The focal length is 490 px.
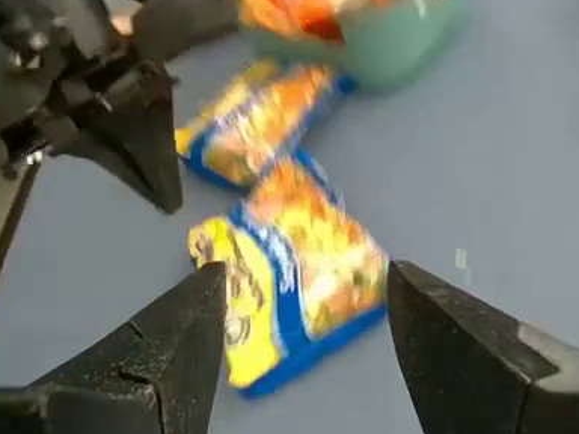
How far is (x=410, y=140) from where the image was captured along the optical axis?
0.358m

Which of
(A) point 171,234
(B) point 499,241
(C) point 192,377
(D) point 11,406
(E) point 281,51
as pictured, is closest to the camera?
(D) point 11,406

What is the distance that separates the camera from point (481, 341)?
0.234 ft

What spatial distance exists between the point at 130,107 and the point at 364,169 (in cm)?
16.9

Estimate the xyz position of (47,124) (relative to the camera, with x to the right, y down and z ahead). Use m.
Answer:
(-0.128, -0.049, 0.256)

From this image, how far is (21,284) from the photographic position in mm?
408

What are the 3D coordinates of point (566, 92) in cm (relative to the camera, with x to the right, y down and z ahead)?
(18.7, -8.4, 33.7)

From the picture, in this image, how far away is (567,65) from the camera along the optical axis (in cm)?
35.1

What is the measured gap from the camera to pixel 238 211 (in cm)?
30.5

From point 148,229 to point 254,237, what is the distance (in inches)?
5.67

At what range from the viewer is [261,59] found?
0.461m

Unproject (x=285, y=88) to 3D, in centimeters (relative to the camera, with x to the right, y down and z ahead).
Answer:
(-0.3, -10.3, 39.4)

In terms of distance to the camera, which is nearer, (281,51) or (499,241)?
(499,241)

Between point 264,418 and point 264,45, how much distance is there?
318mm

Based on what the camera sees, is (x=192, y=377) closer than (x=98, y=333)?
Yes

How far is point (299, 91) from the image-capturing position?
38.8cm

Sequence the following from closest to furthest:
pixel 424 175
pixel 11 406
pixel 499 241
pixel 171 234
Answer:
1. pixel 11 406
2. pixel 499 241
3. pixel 424 175
4. pixel 171 234

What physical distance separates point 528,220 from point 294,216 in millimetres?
134

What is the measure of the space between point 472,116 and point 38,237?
380mm

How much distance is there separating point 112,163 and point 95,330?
136mm

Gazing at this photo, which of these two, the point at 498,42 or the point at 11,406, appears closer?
the point at 11,406

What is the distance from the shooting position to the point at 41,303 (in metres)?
0.384

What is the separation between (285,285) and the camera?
0.869 ft
